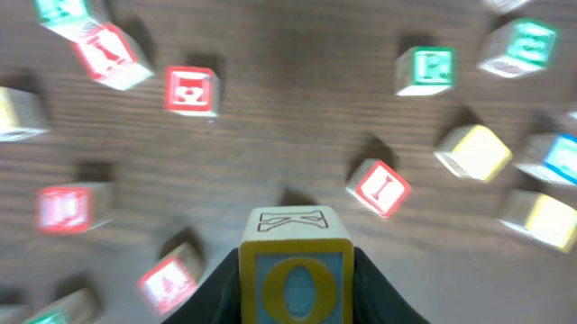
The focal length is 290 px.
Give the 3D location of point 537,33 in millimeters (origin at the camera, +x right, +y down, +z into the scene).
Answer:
(180, -94, 211)

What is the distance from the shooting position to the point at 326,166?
0.237 m

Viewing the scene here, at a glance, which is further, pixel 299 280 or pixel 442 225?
pixel 442 225

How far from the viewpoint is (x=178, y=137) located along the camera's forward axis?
231 millimetres

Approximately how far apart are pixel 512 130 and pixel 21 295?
42.1cm

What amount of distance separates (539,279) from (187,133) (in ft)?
1.056

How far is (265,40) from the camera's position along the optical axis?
0.760 feet

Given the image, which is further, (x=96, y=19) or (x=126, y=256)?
(x=126, y=256)

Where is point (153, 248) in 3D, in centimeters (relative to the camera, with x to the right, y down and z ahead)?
(-10.9, 6.9, 23.3)

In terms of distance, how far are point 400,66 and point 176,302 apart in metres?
0.243

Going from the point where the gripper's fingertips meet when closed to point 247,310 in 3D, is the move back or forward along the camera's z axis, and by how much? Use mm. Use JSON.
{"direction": "back", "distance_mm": 21}

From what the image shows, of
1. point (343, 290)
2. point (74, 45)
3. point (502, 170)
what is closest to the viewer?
point (343, 290)

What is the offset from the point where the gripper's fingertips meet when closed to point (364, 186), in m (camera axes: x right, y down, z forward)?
(0.053, -0.017, 0.112)

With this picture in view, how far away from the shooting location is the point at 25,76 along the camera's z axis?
22.3 centimetres

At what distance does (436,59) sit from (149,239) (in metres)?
0.257

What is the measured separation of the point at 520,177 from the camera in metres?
0.246

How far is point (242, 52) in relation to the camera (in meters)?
0.231

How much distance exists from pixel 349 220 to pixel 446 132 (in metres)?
0.108

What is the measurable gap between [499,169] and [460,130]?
55 mm

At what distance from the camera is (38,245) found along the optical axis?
22.8cm

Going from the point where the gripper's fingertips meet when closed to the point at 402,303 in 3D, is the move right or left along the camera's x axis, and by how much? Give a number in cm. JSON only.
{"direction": "right", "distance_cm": 2.4}

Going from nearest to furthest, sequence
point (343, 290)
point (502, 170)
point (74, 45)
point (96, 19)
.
point (343, 290), point (96, 19), point (74, 45), point (502, 170)

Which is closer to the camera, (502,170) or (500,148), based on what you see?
(500,148)

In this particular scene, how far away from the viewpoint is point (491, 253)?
0.811 ft

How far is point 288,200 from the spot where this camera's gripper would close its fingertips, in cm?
14.2

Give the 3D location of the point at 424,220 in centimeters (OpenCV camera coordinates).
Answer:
(11.1, 4.8, 24.3)

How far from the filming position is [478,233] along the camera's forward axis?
24.6cm
